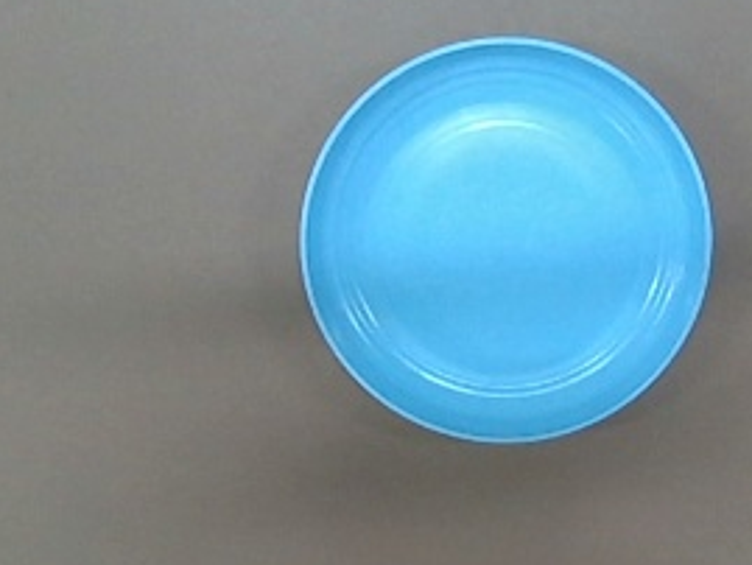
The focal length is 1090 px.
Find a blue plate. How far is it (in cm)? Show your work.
Location: (504, 208)
Edge pixels: (303, 240), (708, 240)
Size in pixels = 708 - 303 = 405 px
Real size ≈ 19.5 cm
Distance = focal length * real size / size in pixels = 1090 * 19.5 / 405 = 52.5 cm
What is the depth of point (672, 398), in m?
0.564
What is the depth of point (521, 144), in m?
0.526
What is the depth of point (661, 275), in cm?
53.5
